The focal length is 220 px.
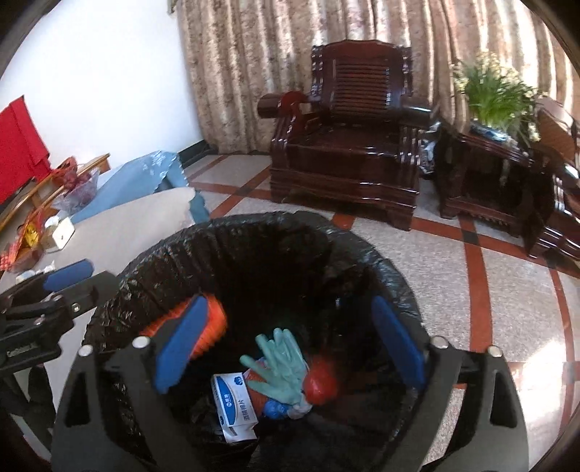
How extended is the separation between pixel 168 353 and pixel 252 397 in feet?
1.072

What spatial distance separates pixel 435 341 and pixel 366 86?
1552 millimetres

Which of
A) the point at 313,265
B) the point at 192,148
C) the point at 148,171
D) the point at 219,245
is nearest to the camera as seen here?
the point at 313,265

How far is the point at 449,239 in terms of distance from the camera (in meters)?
0.890

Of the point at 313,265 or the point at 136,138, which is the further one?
the point at 136,138

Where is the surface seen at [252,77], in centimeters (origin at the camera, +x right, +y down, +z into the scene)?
(-33.7, -142.0, 157.8)

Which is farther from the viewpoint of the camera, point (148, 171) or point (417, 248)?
point (417, 248)

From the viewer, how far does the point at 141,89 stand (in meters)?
1.426

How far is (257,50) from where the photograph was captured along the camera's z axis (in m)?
1.379

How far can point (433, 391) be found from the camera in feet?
0.150

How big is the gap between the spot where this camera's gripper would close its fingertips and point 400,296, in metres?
0.094

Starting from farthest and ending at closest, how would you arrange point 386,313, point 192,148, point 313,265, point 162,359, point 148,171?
1. point 192,148
2. point 148,171
3. point 313,265
4. point 386,313
5. point 162,359

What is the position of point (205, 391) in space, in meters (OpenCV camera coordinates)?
(-0.146, 0.262, 0.295)

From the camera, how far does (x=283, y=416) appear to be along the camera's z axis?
287 mm

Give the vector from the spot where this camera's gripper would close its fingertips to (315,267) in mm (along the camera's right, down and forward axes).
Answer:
(26, -5, 111)

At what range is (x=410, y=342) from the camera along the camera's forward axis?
0.235ft

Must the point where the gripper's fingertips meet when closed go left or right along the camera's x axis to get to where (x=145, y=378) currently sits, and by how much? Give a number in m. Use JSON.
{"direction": "left", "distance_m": 0.049}

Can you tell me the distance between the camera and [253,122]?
1908 mm

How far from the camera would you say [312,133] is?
1.200 metres

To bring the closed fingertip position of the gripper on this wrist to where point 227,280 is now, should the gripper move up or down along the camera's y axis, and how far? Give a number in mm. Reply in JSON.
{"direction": "down", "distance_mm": 24}

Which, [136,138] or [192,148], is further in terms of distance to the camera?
[192,148]

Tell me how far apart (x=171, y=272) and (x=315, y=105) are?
4.784 feet

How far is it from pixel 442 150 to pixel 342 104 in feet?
2.594

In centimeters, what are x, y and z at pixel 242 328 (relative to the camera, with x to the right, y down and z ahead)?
(-8.0, 15.0, 34.2)

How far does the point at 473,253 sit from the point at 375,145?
71.2 cm

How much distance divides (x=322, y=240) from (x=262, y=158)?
187.5cm

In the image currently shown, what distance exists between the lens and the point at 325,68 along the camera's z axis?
3.904 feet
